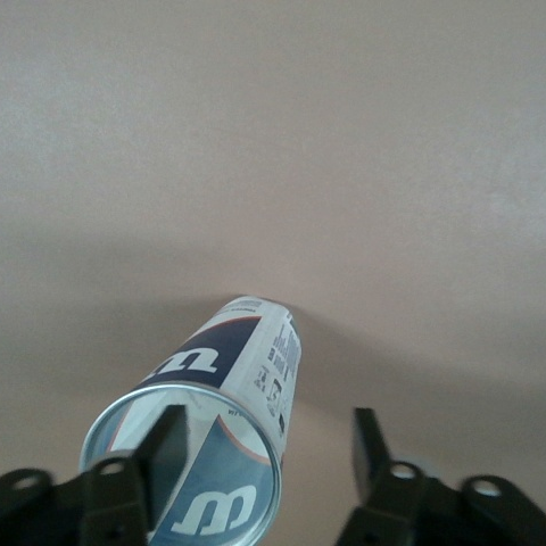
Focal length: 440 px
To center on the tennis can @ (x=236, y=364), the arm must translate left.
Judging by the wrist camera, the tool tip reaches alignment with the tennis can @ (x=236, y=364) by moving up.
